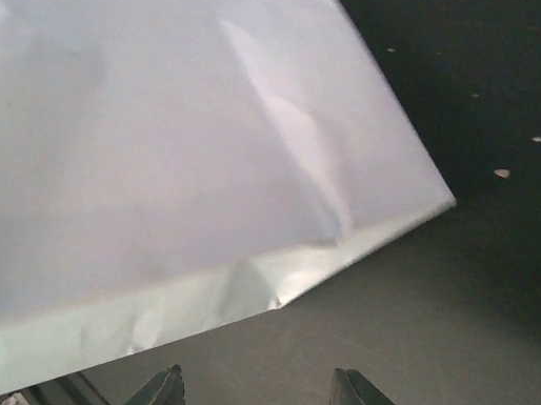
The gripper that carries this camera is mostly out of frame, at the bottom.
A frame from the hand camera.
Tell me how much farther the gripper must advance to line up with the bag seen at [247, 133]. Approx. 1.9in.
